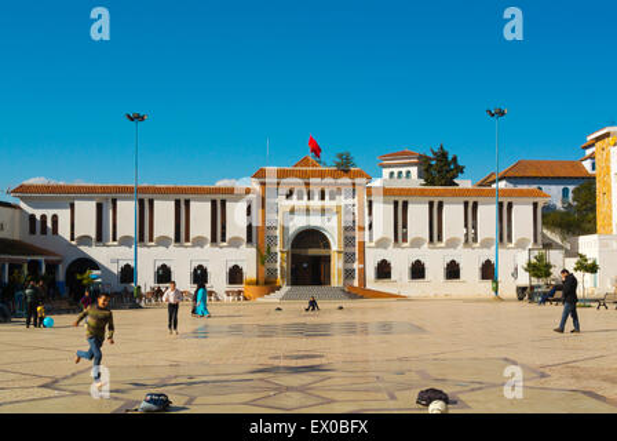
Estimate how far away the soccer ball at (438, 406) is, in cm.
743.0
